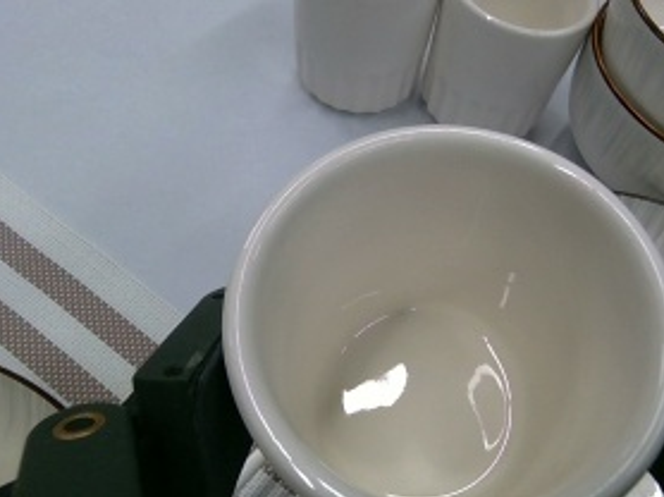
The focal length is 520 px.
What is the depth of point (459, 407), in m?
0.108
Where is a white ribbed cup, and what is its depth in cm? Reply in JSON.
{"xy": [443, 297], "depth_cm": 11.6}
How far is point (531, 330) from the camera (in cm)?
10.3
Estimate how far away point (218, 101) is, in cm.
24.9
